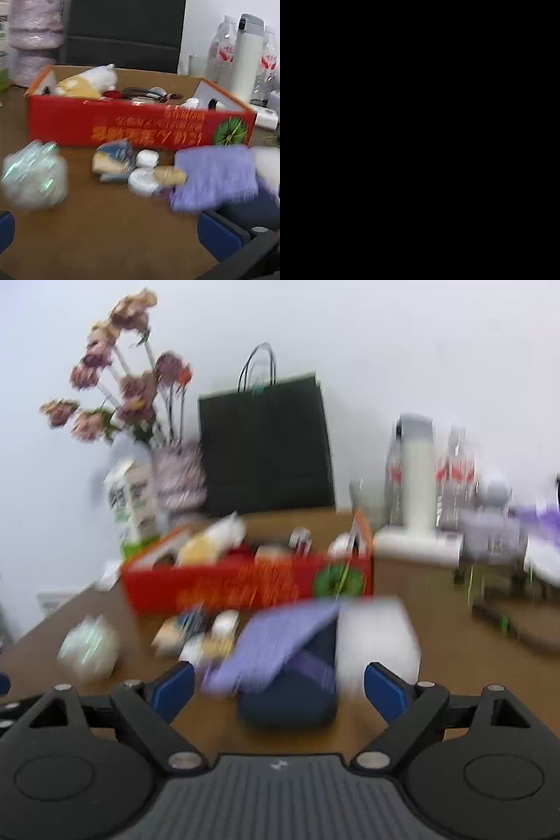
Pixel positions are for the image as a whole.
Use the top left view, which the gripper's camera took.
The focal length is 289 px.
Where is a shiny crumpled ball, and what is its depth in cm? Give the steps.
Location: (35, 175)
Opposite edges: (34, 140), (34, 210)
Size in the image = 210 - 140 = 70 px
Real size ~ 6.6 cm
Distance from the camera = focal length * real size / size in the image = 289 * 6.6 / 70 = 27.2 cm
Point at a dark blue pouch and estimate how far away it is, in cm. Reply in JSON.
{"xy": [252, 211], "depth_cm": 24.6}
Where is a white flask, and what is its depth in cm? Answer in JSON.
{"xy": [246, 57], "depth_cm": 58.1}
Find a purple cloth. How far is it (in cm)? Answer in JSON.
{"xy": [214, 177], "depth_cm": 29.7}
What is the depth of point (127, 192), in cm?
30.9
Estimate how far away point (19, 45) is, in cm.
59.7
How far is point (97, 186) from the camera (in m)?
0.315
